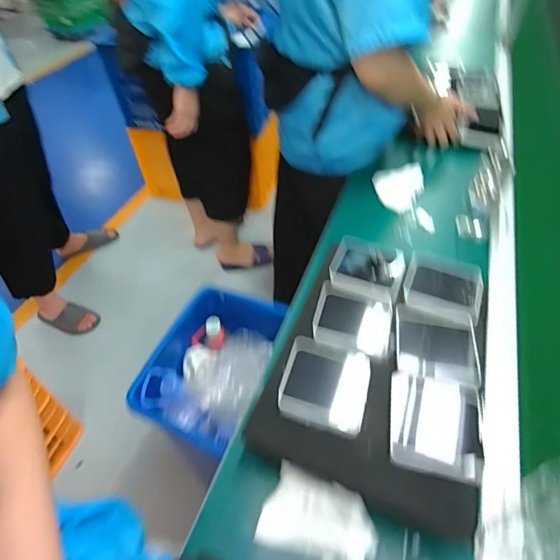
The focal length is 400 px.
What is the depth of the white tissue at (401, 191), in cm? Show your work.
Opposite edges: (375, 192), (424, 179)
Real span ≈ 10.9 cm
Apparent span = √((424 - 375)² + (192 - 179)²) = 51 px
Distance from the camera = focal length × real span / apparent span = 400 × 10.9 / 51 = 85.5 cm
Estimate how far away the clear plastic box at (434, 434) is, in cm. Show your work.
Opposite edges: (430, 378), (431, 474)
Real span ≈ 10.9 cm
Apparent span = √((431 - 430)² + (474 - 378)²) = 96 px
Distance from the camera = focal length × real span / apparent span = 400 × 10.9 / 96 = 45.4 cm
